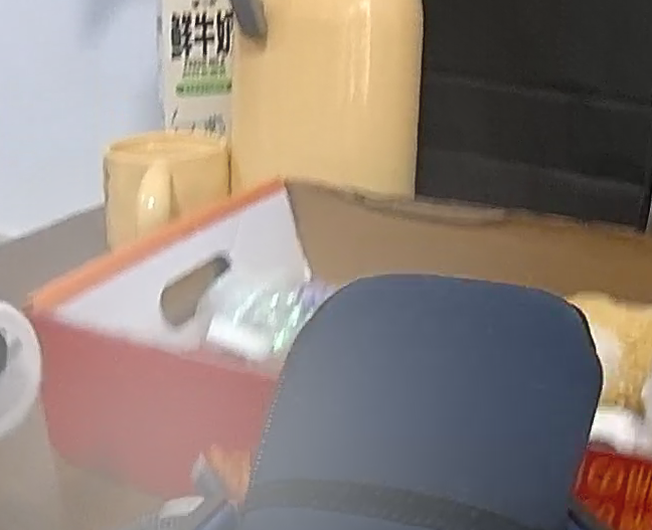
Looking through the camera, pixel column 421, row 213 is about 436 mm away.
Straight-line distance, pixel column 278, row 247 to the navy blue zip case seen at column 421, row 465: 348 mm.
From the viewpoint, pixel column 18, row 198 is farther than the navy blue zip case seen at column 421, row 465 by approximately 950 mm.
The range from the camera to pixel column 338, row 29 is 483 mm.
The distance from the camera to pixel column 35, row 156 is 1017 mm.
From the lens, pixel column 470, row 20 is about 578 mm away.
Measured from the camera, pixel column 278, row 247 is 455 mm away.
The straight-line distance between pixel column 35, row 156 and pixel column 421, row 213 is 760 mm.
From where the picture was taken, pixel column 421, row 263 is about 446 mm away.
